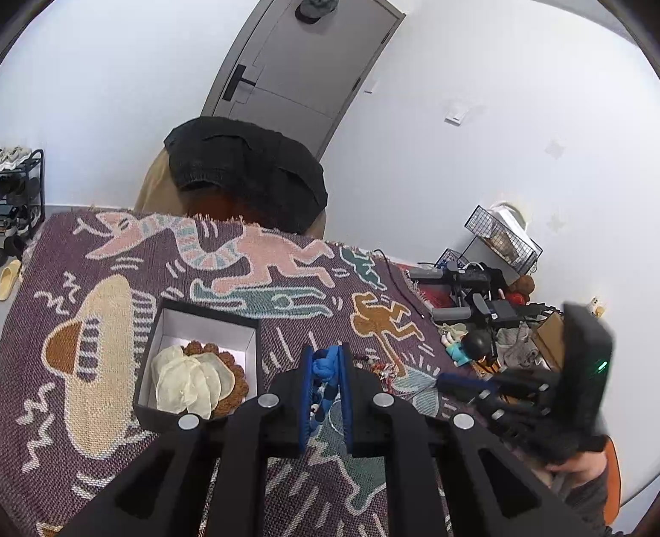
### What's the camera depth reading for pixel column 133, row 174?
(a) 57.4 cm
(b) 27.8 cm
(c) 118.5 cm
c

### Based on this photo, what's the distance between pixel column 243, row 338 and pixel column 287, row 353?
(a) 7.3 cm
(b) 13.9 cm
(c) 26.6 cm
a

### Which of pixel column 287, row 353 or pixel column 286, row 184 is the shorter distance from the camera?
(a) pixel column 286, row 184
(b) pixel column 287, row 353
b

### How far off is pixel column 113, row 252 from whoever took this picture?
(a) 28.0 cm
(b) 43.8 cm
a

